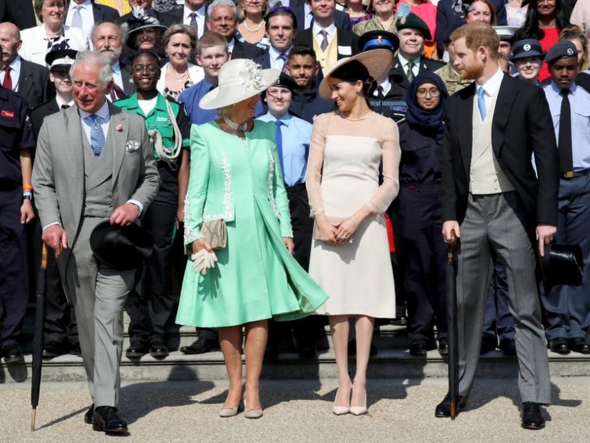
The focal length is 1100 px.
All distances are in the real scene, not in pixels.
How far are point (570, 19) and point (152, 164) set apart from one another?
226 inches

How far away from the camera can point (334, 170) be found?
7023 mm

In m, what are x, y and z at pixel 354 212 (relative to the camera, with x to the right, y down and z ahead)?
(0.38, -0.06, 6.96)

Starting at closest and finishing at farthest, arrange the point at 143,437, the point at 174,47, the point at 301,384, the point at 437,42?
the point at 143,437 < the point at 301,384 < the point at 174,47 < the point at 437,42

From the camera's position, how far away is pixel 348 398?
6817 mm

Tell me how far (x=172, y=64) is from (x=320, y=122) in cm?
266

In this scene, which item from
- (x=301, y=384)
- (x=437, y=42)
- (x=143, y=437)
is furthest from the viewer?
(x=437, y=42)

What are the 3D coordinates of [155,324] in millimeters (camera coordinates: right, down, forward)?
(-993, 734, 7849)

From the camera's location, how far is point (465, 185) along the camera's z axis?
6.71m

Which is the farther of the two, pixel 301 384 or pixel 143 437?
pixel 301 384

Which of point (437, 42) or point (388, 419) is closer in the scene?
point (388, 419)

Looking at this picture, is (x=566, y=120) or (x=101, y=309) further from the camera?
(x=566, y=120)

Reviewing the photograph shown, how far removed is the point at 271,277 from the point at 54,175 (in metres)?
1.46

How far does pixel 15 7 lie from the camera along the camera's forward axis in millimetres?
10838

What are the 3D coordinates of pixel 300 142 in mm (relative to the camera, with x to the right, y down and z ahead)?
(43, -571, 7981)

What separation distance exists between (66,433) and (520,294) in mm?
2799

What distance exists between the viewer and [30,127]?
8.06 meters

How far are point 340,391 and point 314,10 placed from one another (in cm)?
447

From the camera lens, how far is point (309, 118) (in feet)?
27.8

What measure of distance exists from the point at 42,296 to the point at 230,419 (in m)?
1.34

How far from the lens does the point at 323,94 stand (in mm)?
7147

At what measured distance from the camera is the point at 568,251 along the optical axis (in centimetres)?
648

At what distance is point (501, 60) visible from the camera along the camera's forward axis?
8667mm
